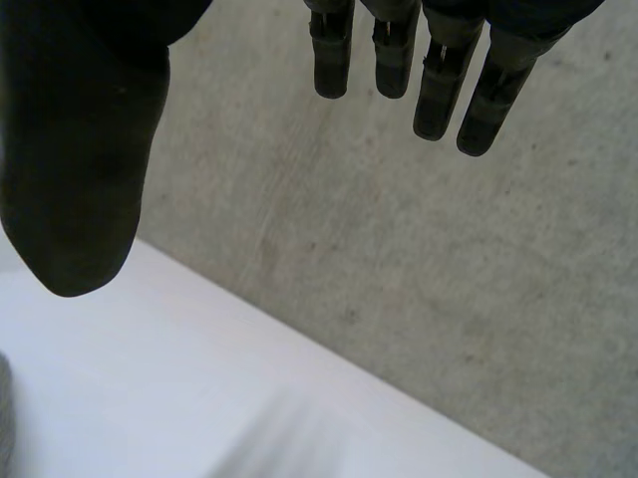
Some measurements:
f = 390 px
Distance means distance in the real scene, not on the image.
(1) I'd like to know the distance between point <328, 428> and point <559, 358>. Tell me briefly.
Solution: 37.2 centimetres or so.
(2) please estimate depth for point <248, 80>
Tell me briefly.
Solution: About 69.5 centimetres.
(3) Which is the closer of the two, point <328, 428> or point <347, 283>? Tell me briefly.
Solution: Going with point <328, 428>.
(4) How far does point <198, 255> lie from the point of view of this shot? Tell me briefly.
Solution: 74.8 centimetres, roughly.
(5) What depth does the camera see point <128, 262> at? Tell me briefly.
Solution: Depth: 66.0 centimetres.
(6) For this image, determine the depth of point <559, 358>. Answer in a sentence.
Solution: The camera is 59.5 centimetres from point <559, 358>.
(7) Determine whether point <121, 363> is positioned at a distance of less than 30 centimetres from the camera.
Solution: no
